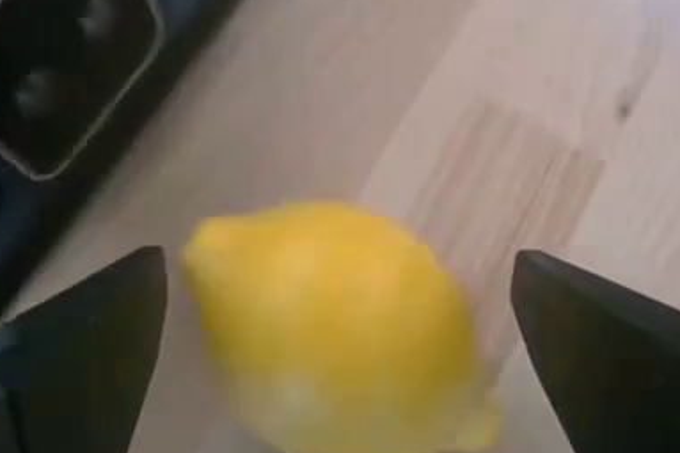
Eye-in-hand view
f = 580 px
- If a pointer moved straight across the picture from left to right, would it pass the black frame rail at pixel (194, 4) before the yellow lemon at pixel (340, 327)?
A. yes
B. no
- A
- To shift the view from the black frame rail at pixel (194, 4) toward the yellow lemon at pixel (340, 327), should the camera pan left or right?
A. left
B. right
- B
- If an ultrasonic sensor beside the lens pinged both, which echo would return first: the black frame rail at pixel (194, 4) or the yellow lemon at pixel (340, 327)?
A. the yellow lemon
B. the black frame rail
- A
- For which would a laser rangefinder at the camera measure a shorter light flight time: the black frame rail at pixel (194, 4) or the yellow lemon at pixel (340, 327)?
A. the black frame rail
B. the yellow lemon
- B
